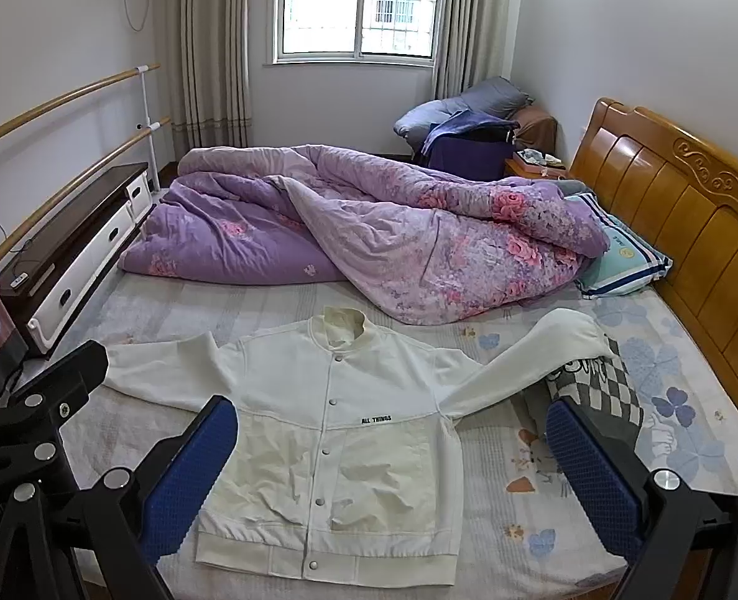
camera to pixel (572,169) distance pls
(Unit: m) Roughly 1.85 m.
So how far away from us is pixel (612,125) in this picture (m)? Approximately 1.53 m.
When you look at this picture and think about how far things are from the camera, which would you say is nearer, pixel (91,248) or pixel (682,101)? Pixel (682,101) is the nearer one.
